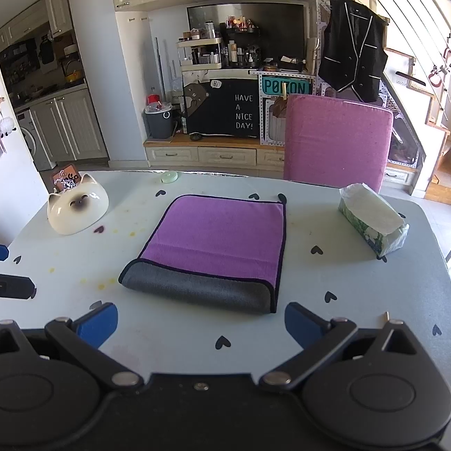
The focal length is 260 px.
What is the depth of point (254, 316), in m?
0.429
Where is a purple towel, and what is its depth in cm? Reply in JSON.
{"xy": [215, 251], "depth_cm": 54.0}
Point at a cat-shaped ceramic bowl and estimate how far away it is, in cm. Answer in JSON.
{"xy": [75, 209], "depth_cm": 59.4}
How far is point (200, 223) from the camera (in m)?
0.604
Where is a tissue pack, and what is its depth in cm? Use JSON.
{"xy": [383, 229], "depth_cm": 43.8}
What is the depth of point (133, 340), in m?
0.418
